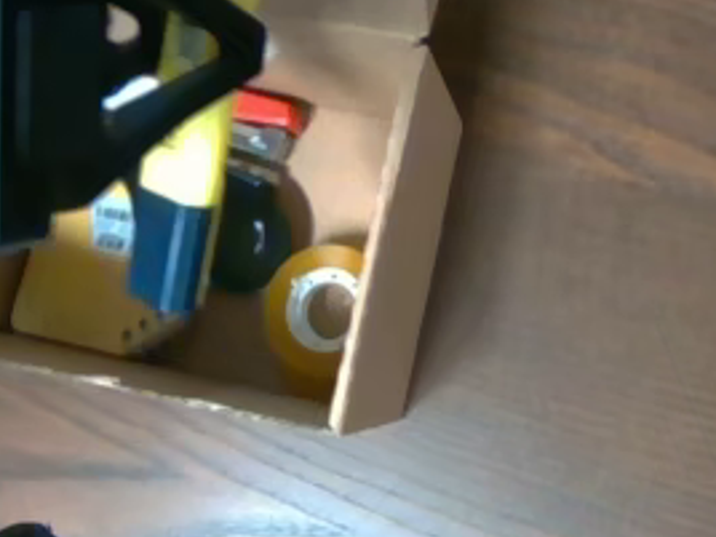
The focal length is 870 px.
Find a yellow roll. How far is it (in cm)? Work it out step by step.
Location: (319, 273)
Opposite edges: (291, 377), (322, 247)
Size in pixels = √((322 − 291)² + (377 − 247)²) = 134 px
Physical size ≈ 5.7 cm
Depth = focal length × physical size / size in pixels = 870 × 5.7 / 134 = 37.0 cm
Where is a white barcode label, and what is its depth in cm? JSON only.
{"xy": [105, 239], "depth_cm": 38.3}
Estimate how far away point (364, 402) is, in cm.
30.4
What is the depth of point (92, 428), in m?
0.39
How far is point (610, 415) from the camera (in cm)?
36.5
